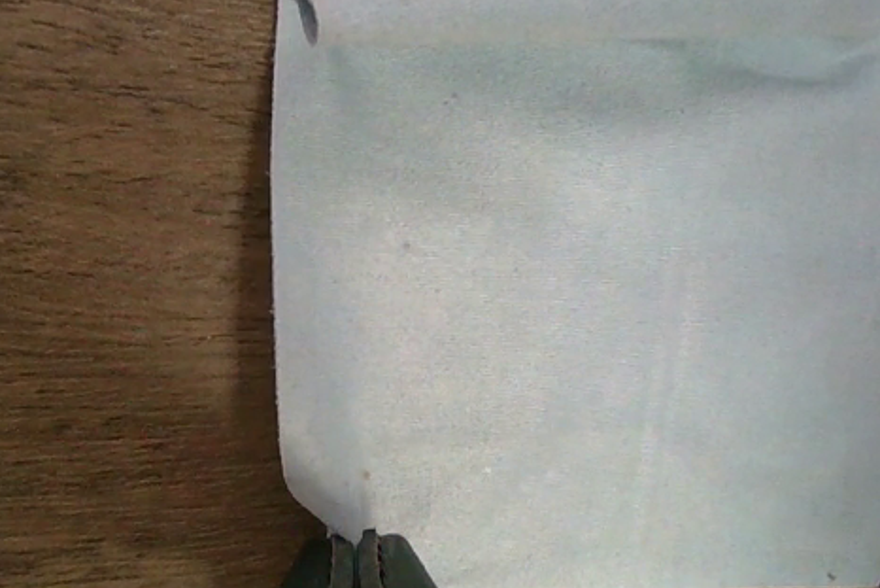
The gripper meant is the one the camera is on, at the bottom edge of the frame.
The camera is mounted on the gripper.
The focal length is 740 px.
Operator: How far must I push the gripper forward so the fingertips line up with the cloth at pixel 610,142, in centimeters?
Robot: I'd say 3 centimeters.
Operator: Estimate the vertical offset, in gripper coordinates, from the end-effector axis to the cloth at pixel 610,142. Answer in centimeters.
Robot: The gripper should go 5 centimeters up.
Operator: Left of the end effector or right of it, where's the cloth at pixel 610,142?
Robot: Right, no doubt.
